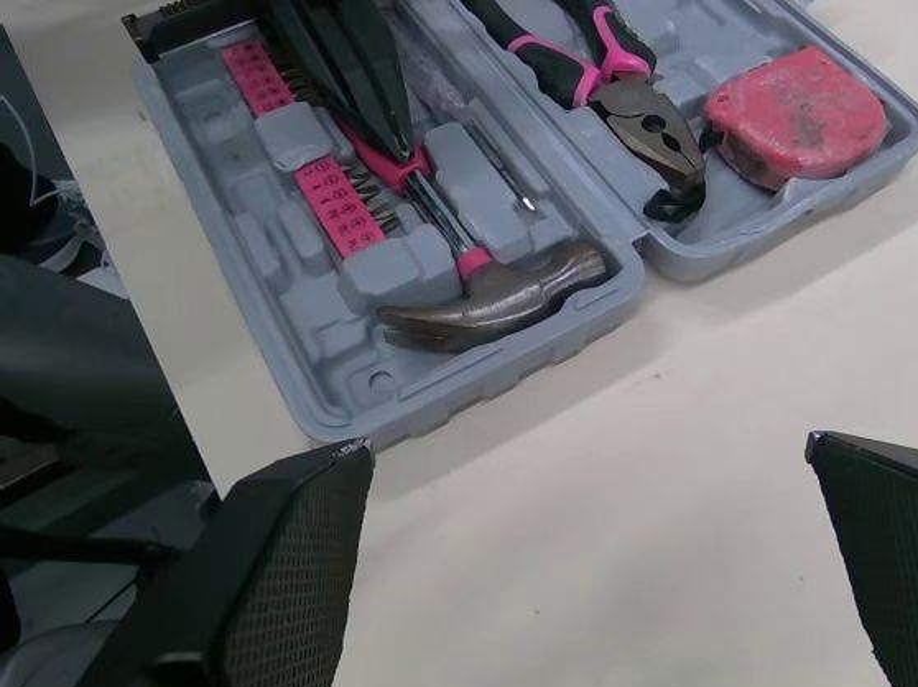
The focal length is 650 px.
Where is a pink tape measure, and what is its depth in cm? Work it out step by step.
Location: (797, 112)
Opposite edges: (721, 155), (868, 90)
Apparent span = √((868 - 721)² + (155 - 90)²) = 161 px
Actual span ≈ 6.1 cm
Depth = focal length × actual span / apparent span = 650 × 6.1 / 161 = 24.6 cm
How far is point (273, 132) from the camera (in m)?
0.240
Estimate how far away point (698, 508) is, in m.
0.194
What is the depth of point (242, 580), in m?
0.060
